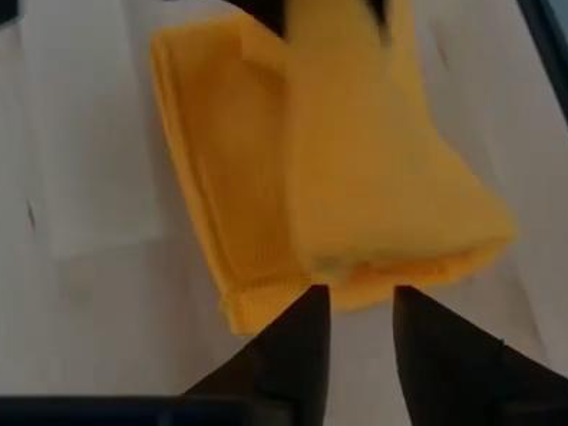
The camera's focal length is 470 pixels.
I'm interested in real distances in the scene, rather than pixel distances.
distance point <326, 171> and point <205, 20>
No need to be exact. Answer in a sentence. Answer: Point <326, 171> and point <205, 20> sit about 122 mm from each other.
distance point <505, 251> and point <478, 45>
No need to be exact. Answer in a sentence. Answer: Point <505, 251> and point <478, 45> sit about 109 mm from each other.
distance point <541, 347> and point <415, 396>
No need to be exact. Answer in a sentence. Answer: Point <541, 347> and point <415, 396> sit about 137 mm from each other.
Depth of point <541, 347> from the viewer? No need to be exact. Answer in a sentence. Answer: From the lens, point <541, 347> is about 190 mm away.
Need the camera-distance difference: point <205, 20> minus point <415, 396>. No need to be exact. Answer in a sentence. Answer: Taking point <415, 396> as the reference, point <205, 20> is farther away by 126 mm.
